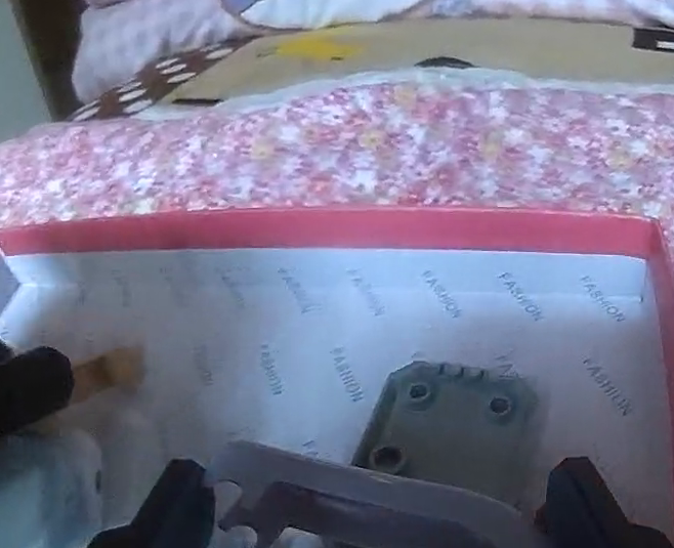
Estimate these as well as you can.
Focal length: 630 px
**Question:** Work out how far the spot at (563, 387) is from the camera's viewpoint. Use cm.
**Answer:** About 17.3 cm.

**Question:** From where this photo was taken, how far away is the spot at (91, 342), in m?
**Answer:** About 0.235 m.

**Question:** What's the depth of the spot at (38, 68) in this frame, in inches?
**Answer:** About 46.6 in.

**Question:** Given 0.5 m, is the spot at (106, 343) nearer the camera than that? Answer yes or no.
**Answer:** Yes.

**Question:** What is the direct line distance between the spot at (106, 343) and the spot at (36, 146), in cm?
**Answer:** About 25.4 cm.

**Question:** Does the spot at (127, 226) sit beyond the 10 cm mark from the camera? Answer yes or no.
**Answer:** Yes.

